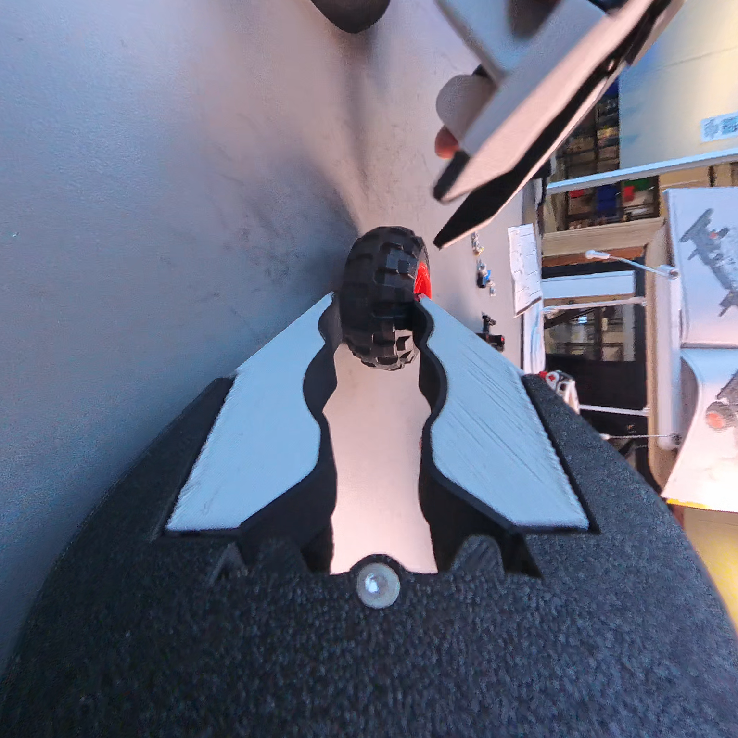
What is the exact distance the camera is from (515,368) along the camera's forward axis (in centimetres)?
9.7

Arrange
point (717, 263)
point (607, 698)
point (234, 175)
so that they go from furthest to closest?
point (717, 263), point (234, 175), point (607, 698)

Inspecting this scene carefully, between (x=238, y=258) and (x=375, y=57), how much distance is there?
0.140 m

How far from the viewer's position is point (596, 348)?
3.936 metres

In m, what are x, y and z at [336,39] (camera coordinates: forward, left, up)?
(0.150, 0.014, 0.138)

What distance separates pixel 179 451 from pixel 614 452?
8.5cm

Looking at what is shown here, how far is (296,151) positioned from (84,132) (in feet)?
0.228

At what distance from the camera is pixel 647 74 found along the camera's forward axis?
130.83 inches

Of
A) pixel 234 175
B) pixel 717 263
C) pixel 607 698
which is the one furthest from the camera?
pixel 717 263

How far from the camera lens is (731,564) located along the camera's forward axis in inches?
137.97

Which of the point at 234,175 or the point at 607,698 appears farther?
the point at 234,175

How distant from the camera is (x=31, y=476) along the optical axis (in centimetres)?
7.8

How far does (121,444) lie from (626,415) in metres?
2.033

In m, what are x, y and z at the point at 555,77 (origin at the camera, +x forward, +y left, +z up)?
(0.104, -0.055, 0.086)

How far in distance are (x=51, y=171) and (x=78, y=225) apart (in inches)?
0.41

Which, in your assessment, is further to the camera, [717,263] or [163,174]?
[717,263]

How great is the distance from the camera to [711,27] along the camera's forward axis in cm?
307.6

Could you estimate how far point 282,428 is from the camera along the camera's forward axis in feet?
0.270

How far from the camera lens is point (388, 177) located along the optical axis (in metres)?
0.191

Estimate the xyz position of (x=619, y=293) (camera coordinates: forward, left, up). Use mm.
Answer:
(3239, -2176, 674)

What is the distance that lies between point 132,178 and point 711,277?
57.3 centimetres

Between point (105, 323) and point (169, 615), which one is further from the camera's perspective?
point (105, 323)

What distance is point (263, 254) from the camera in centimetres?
12.3
